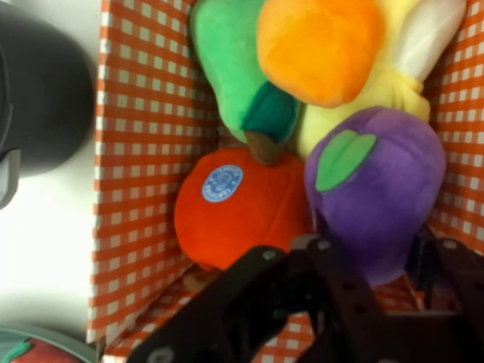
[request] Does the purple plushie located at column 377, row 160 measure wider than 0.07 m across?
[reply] No.
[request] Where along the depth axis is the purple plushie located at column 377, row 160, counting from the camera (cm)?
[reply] 13.5
